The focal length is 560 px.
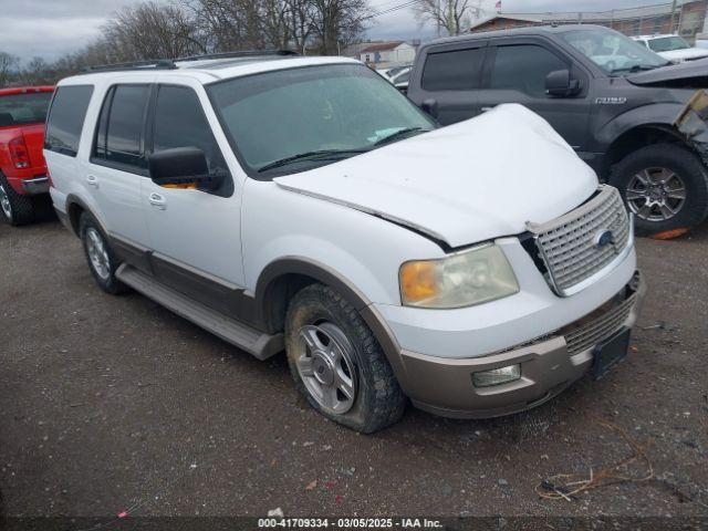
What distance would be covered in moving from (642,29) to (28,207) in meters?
53.2

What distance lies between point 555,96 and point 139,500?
512 cm

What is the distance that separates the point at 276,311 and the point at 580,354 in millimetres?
1579

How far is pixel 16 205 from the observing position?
25.9 feet

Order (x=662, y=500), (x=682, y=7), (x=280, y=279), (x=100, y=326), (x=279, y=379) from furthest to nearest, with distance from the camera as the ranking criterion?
(x=682, y=7)
(x=100, y=326)
(x=279, y=379)
(x=280, y=279)
(x=662, y=500)

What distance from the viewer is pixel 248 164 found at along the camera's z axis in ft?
9.95

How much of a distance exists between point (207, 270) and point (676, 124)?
4.14 meters

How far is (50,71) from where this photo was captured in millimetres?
44281

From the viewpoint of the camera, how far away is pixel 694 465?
247 cm

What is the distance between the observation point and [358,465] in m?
2.69

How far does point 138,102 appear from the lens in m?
3.94

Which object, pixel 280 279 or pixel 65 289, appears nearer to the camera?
pixel 280 279

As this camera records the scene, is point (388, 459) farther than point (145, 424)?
No

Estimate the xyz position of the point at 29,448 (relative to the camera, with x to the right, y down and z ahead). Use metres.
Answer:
(-1.80, 1.01, 3.08)

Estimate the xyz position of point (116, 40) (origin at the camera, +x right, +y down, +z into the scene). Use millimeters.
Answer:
(-20089, -19059, 47000)

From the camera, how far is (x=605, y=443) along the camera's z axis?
8.70ft

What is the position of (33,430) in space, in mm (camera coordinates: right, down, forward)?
(-1865, 963, 3232)

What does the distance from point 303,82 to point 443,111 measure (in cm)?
340

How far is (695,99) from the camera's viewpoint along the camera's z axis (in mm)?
4680

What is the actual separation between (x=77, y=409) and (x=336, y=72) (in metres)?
2.72

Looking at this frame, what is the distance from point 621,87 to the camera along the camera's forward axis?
5219 millimetres

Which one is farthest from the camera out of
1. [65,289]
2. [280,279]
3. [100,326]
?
[65,289]

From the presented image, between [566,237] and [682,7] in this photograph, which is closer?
[566,237]
